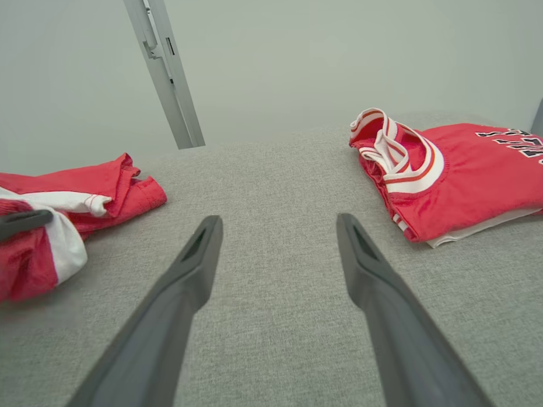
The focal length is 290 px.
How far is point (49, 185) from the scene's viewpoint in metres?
0.277

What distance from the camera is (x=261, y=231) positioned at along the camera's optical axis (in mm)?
256

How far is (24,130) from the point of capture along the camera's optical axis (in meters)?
0.708

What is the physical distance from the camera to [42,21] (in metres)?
0.579

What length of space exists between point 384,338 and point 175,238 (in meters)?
0.223

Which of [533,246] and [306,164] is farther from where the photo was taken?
[306,164]

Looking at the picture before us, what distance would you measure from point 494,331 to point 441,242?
0.069 metres

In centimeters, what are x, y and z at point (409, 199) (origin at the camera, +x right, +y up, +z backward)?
(11.0, 0.3, -23.1)

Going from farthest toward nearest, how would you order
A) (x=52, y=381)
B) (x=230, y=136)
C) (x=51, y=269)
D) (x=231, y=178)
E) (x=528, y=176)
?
(x=230, y=136) > (x=231, y=178) > (x=528, y=176) > (x=51, y=269) > (x=52, y=381)

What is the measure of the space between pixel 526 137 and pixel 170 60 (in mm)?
657

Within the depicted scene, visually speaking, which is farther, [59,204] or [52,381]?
[59,204]

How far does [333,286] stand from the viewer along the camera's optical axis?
205mm

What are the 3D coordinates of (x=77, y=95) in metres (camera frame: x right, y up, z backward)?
(-0.465, 0.260, -0.671)

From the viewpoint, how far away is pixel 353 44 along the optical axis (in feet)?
2.121

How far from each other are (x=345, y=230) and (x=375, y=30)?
69.6cm

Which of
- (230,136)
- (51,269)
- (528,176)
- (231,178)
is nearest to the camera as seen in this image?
(51,269)

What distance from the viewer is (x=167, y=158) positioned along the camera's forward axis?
42.4 cm

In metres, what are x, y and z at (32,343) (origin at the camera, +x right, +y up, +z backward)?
(-0.169, -0.100, -0.196)

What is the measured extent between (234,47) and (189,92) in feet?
0.485

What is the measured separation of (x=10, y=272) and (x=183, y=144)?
60.9cm

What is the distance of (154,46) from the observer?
2.064ft

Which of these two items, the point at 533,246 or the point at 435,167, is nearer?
the point at 533,246

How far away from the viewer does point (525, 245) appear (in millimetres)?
214
